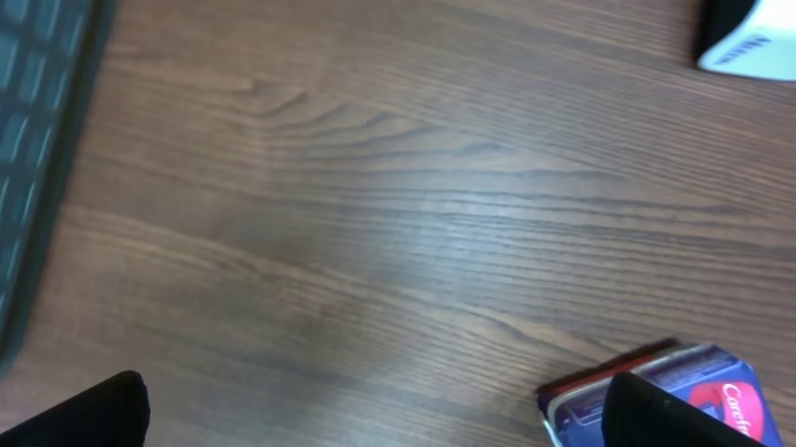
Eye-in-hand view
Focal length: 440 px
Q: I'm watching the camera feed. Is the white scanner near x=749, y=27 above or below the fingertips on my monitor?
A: above
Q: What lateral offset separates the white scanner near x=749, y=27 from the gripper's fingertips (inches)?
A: 9.3 to the right
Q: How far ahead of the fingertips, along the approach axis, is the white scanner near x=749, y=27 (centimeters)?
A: 23.0
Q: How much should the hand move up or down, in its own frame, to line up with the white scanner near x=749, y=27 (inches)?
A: 2.9 up
